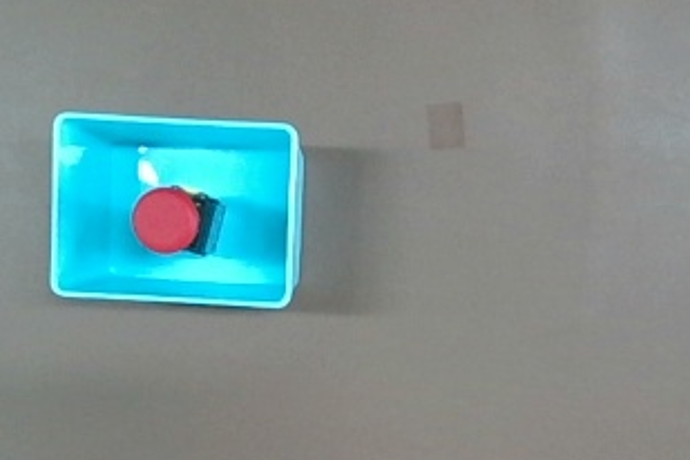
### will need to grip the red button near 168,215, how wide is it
1.5 inches

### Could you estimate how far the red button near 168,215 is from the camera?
19.7 inches

